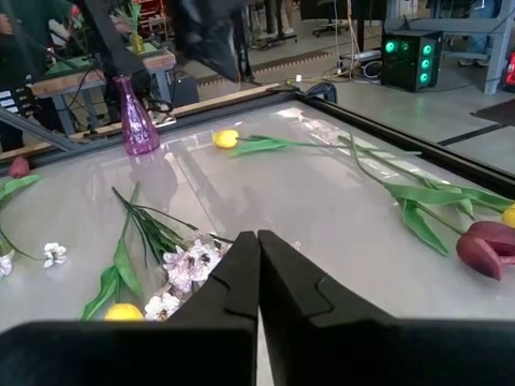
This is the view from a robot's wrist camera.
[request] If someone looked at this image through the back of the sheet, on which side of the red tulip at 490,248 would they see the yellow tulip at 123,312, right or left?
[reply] right
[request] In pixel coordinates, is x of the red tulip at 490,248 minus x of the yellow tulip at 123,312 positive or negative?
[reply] positive
